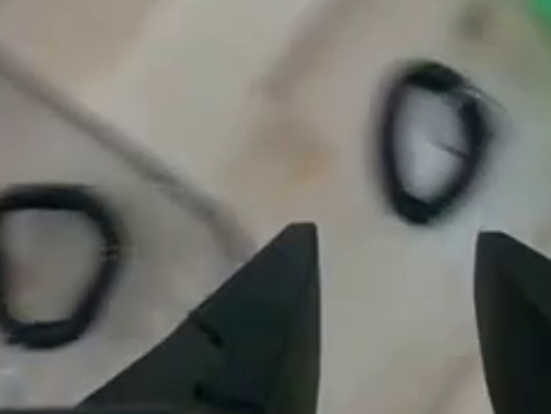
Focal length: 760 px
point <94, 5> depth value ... 26.0 cm.
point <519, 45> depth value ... 27.3 cm.
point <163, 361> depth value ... 7.0 cm.
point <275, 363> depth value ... 6.9 cm.
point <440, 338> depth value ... 27.0 cm.
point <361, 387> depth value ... 27.1 cm.
